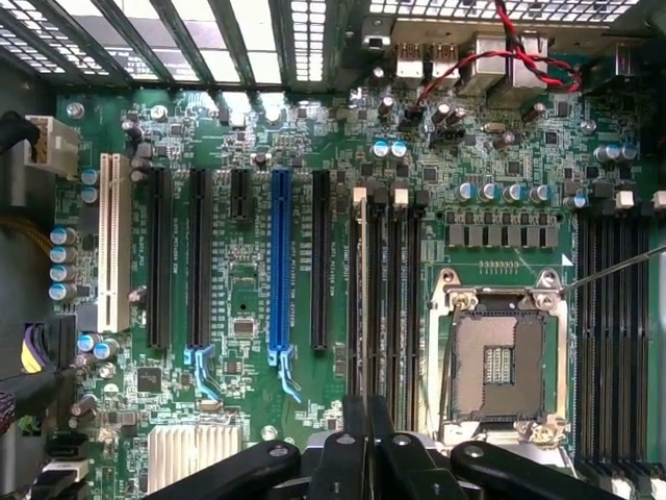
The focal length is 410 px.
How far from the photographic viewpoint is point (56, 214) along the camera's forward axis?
0.207 meters

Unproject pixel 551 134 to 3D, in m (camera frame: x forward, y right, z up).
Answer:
(0.221, 0.119, 0.065)

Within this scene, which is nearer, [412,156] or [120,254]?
[120,254]

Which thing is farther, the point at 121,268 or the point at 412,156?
the point at 412,156

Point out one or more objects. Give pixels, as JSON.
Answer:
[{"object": "ram", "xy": [362, 291]}]

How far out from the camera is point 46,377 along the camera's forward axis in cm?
15.3

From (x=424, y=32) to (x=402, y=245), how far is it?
10.2 cm

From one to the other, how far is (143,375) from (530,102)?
9.84 inches

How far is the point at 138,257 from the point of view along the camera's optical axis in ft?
0.685

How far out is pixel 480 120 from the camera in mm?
220

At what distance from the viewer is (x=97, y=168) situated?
0.683ft

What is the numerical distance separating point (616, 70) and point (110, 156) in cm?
24.9

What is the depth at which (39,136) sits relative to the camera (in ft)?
0.557

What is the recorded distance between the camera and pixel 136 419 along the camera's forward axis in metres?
0.208

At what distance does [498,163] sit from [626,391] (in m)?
0.143

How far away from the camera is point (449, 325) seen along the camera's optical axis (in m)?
0.216

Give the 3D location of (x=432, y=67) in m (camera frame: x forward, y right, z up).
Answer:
(0.204, 0.050, 0.094)
